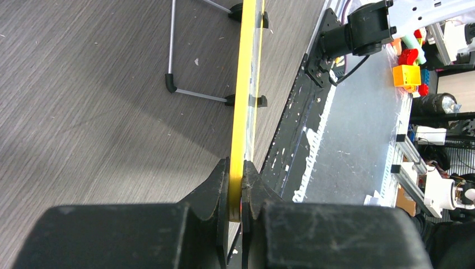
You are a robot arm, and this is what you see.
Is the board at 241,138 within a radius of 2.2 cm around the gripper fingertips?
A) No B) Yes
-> A)
